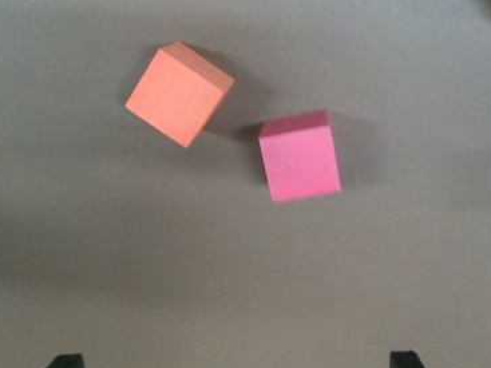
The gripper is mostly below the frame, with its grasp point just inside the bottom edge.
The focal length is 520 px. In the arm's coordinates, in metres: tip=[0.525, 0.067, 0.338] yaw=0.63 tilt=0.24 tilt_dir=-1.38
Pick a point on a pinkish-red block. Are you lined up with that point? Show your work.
Pinkish-red block: pixel (299, 149)
Going straight down, the gripper lands at: (292, 129)
Gap right in the picture ≈ 0.005 m
Gap up in the picture ≈ -0.015 m
Picture right, in the arm's axes = (cos(yaw), sin(yaw)) = (cos(0.63), sin(0.63)) = (0.808, 0.589)
Picture up, in the arm's axes = (-sin(yaw), cos(yaw)) = (-0.589, 0.808)
Move = gap right × picture right + gap up × picture up = 0.005 × (0.808, 0.589) + (-0.015) × (-0.589, 0.808) = (0.013, -0.009) m
Target = tip + move = (0.525, 0.067) + (0.013, -0.009) = (0.538, 0.058) m
Length of the move = √(0.013² + (-0.009)²) = 0.016 m
Lined up (within 0.02 m)? 0.016 < 0.02, so yes
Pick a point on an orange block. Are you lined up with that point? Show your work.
Orange block: pixel (179, 91)
Going straight down, the gripper lands at: (292, 129)
Gap right in the picture ≈ -0.091 m
Gap up in the picture ≈ 0.033 m
Picture right, in the arm's axes = (cos(yaw), sin(yaw)) = (cos(0.63), sin(0.63)) = (0.808, 0.589)
Picture up, in the arm's axes = (-sin(yaw), cos(yaw)) = (-0.589, 0.808)
Move = gap right × picture right + gap up × picture up = -0.091 × (0.808, 0.589) + 0.033 × (-0.589, 0.808) = (-0.093, -0.027) m
Target = tip + move = (0.525, 0.067) + (-0.093, -0.027) = (0.432, 0.040) m
Length of the move = √((-0.093)² + (-0.027)²) = 0.097 m
Lined up (within 0.02 m)? 0.097 ≥ 0.02, so no
